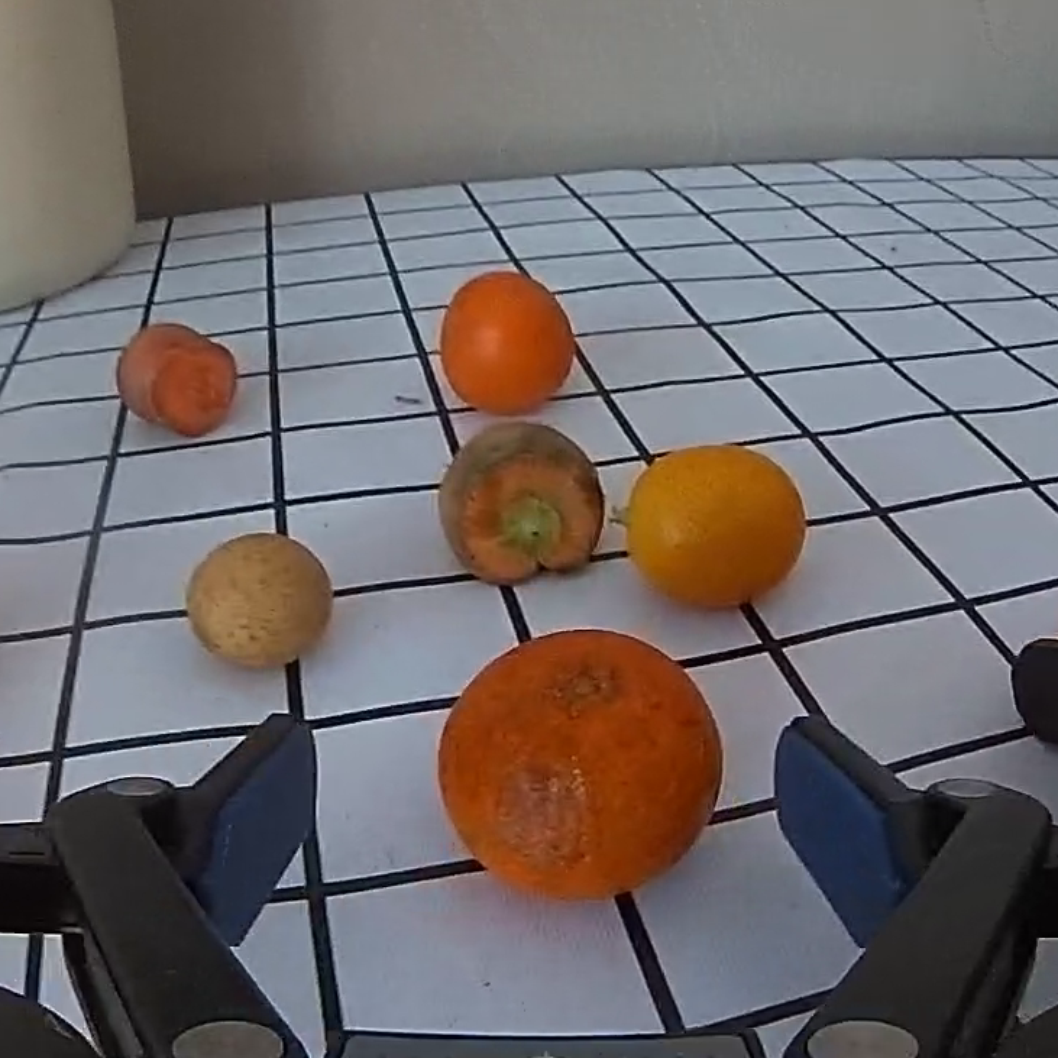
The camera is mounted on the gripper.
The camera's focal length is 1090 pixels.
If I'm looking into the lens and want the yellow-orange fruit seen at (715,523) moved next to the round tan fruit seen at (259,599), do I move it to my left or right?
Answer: Right.
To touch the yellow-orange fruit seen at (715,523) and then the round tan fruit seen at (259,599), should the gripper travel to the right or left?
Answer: Left.
